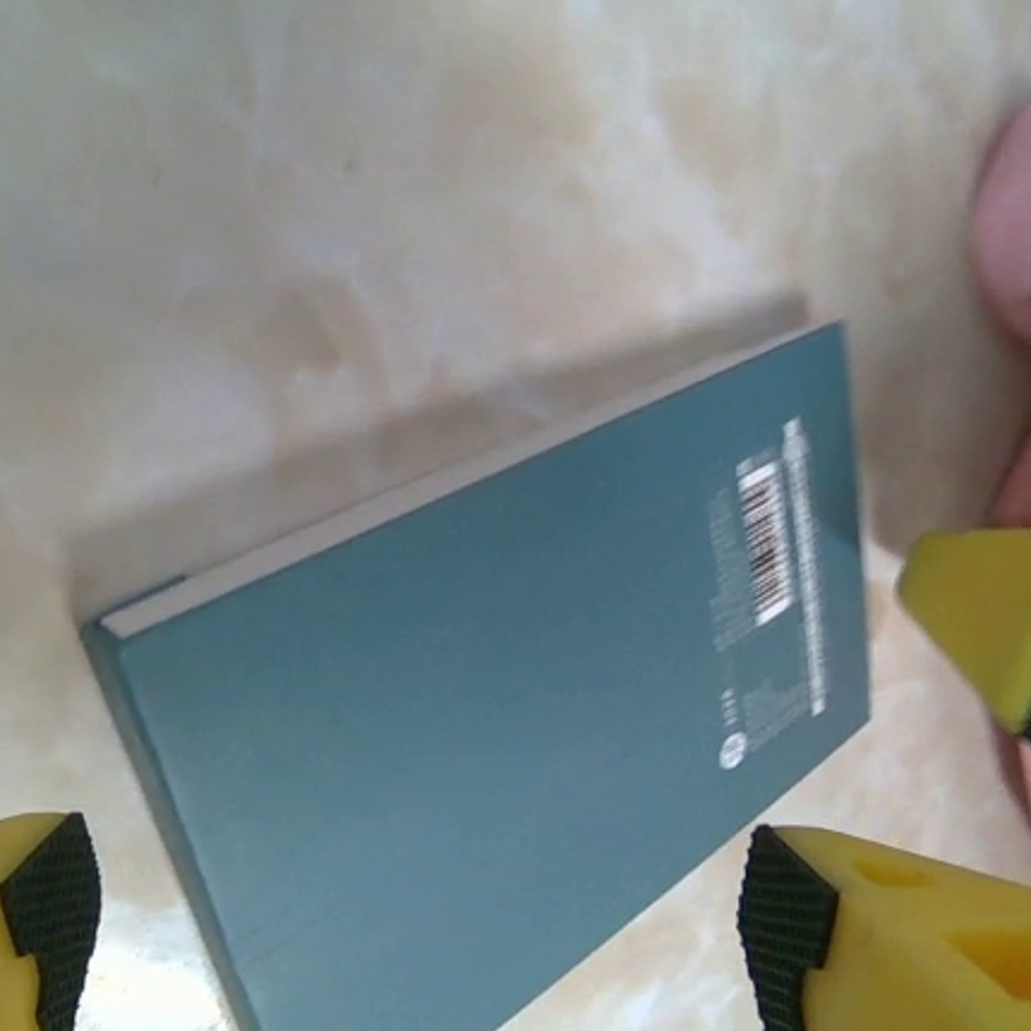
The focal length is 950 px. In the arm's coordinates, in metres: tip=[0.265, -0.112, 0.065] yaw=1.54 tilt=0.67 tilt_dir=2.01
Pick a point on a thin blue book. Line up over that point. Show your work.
Thin blue book: at (437, 732)
Spot straight below the gripper: (258, 745)
Offset right in the picture: about 0.029 m
Offset up in the picture: about -0.004 m
Picture right, in the arm's axes = (cos(yaw), sin(yaw)) = (cos(1.54), sin(1.54)) = (0.031, 1.000)
Picture up, in the arm's axes = (-sin(yaw), cos(yaw)) = (-1.000, 0.031)
Move = offset right * picture right + offset up * picture up = 0.029 * (0.031, 1.000) + (-0.004) * (-1.000, 0.031) = (0.005, 0.029) m
New position = tip + move = (0.265, -0.112) + (0.005, 0.029) = (0.270, -0.083) m
Length of the move = sqrt(0.005^2 + 0.029^2) = 0.029 m
Already lined up (within 0.02 m)? 0.029 >= 0.02, so no
